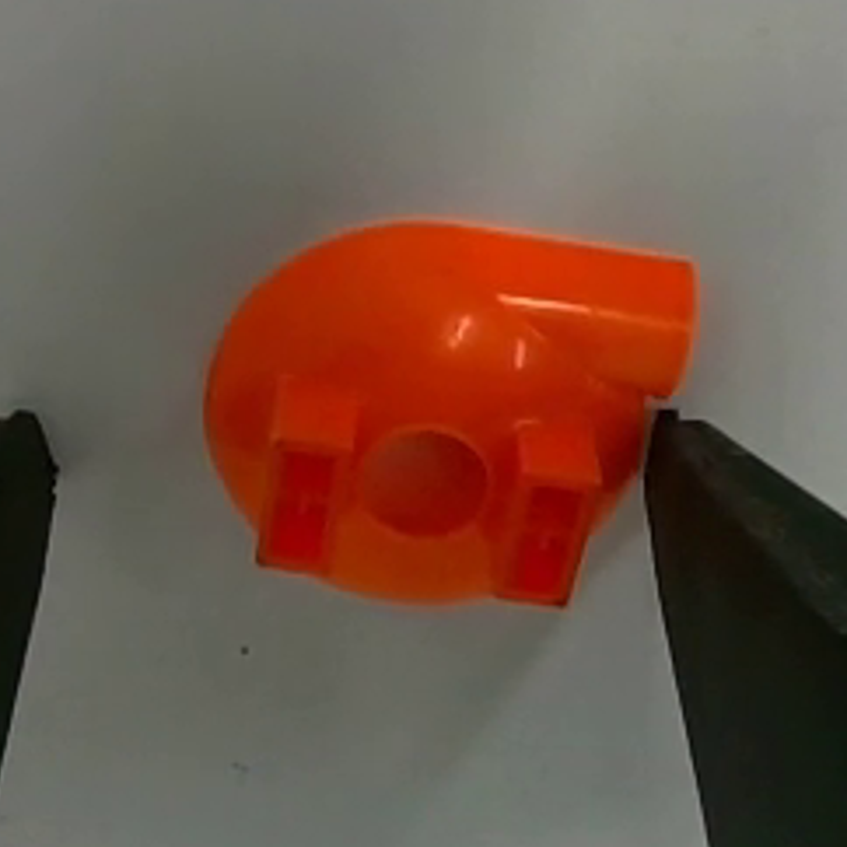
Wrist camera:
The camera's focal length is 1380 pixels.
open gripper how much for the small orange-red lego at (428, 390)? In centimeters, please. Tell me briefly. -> Close to 4.6 cm.
